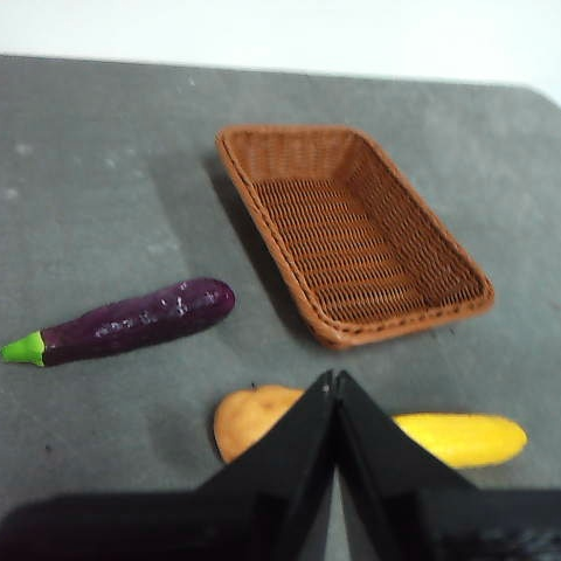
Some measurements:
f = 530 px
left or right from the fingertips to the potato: left
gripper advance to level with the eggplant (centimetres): 24.6
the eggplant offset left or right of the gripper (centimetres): left: 15.3
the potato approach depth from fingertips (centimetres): 18.1
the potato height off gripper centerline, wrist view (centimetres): down: 13.6
